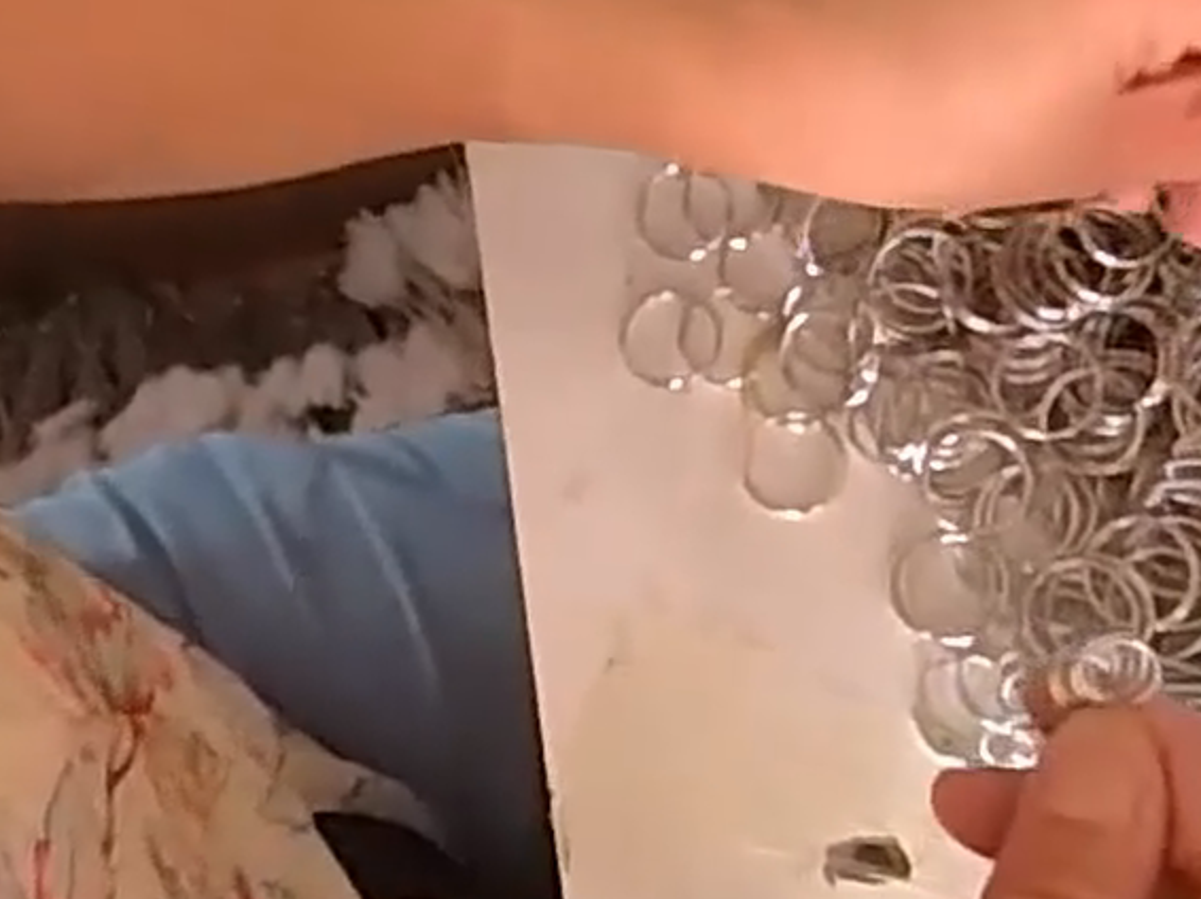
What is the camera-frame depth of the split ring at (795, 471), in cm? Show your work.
Edge pixels: (742, 466), (848, 466)
Actual span parallel to the image plane: about 2.5 cm
Apparent span = 848 - 742 = 106 px
Focal length: about 1600 px
Depth = focal length * actual span / apparent span = 1600 * 2.5 / 106 = 37.7 cm
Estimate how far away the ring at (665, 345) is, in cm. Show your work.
Edge pixels: (669, 289), (669, 389)
Actual span parallel to the image plane: about 2.4 cm
Apparent span = 389 - 289 = 100 px
Depth = focal length * actual span / apparent span = 1600 * 2.4 / 100 = 38.4 cm
